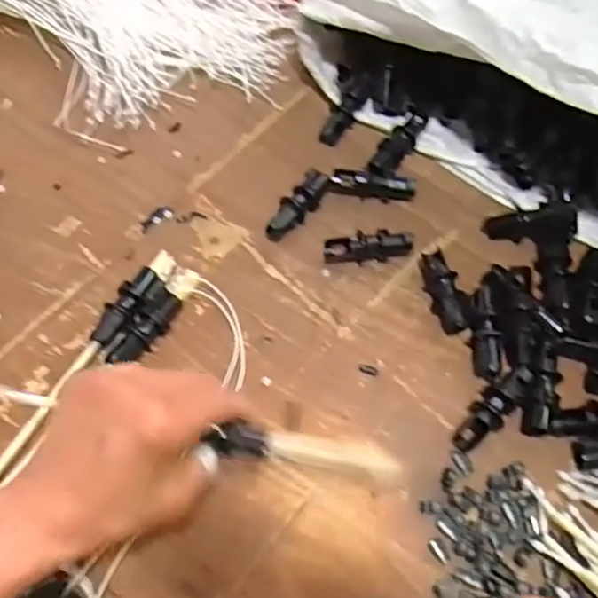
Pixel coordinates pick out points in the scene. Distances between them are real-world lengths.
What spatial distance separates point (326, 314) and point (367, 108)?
0.19 m

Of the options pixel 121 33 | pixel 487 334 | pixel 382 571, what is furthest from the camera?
pixel 121 33

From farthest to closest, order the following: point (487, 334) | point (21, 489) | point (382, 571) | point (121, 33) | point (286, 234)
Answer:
point (121, 33) → point (286, 234) → point (487, 334) → point (382, 571) → point (21, 489)

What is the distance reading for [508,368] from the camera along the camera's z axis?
17.52 inches

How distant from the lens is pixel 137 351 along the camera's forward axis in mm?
449

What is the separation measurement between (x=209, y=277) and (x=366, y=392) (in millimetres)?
148

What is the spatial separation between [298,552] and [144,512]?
13.7 cm

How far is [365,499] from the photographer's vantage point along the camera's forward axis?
1.364 ft

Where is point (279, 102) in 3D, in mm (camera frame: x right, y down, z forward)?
(-17, -171, 552)

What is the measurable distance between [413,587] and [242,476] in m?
0.13

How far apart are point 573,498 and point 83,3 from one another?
56.1 centimetres

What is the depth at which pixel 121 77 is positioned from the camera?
1.841ft

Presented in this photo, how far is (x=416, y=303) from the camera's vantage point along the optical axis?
48.0cm

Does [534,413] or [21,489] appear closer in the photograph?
[21,489]

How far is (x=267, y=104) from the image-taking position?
55.3 cm

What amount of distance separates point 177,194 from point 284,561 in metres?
0.29

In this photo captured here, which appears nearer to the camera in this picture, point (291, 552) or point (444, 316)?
point (291, 552)

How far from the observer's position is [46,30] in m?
0.57

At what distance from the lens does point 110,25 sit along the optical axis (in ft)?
1.87

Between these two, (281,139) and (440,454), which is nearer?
(440,454)

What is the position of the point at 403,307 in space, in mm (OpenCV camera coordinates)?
(79, 6, 480)

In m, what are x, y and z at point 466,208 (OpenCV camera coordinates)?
(0.136, -0.074, 0.518)

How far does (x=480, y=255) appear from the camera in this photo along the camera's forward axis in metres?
0.50
